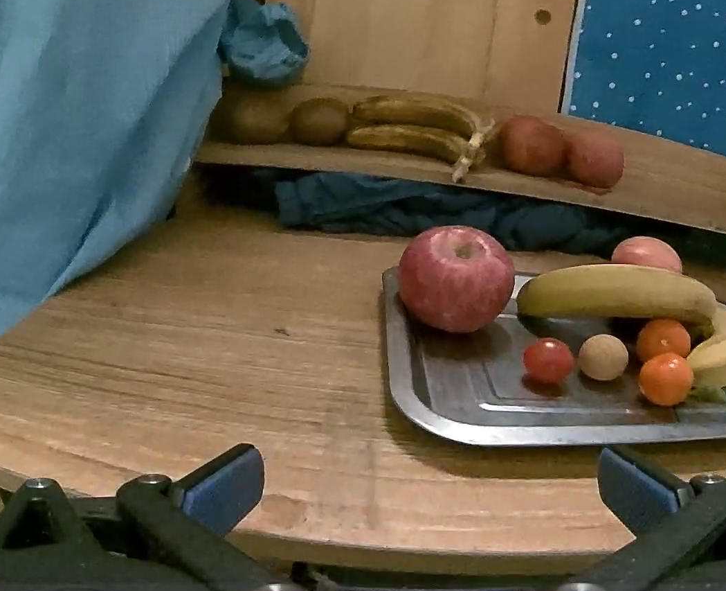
Prompt: Is a low wooden shelf visible? Reply YES or NO.
Response: YES.

Prompt: depth of the pale round fruit
In centimetres, please.
Response: 25.1cm.

Prompt: How far away does the point at x=254, y=242 sit from the point where this was shot (centimetres)?
Response: 42.1cm.

Prompt: Looking at this photo, what's the depth of the cherry tomato @ x=548, y=359 (centimetres)?
Response: 24.6cm.

Prompt: Is it the case that the point at x=386, y=92 is closer to the camera than the point at x=612, y=566? Reply YES or NO.
Response: NO.

